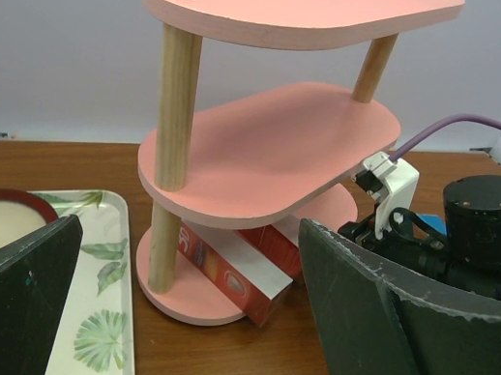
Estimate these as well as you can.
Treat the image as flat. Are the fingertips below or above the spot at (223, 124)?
below
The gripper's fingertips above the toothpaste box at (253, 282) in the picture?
yes
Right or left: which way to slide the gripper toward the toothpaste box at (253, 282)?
right
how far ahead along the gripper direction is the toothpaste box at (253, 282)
9.6cm
